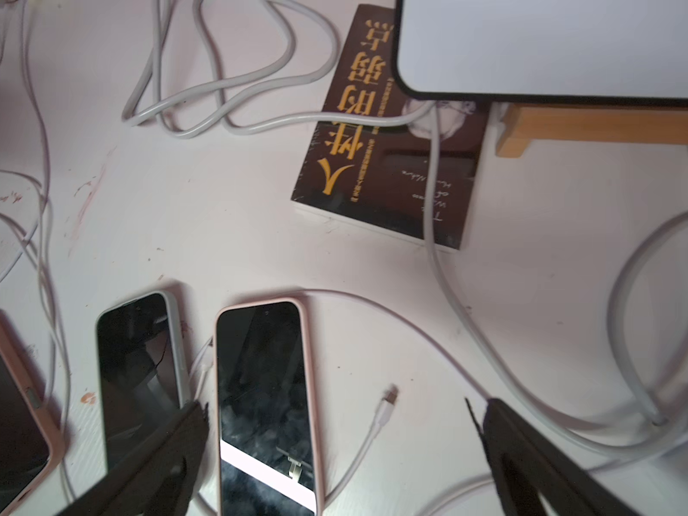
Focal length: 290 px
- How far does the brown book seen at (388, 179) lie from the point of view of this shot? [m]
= 0.245
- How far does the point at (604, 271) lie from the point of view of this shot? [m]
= 0.230
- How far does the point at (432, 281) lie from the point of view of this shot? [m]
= 0.238
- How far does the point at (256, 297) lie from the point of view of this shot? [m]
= 0.247
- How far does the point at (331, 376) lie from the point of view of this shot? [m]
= 0.230
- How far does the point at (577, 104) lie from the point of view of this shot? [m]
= 0.205
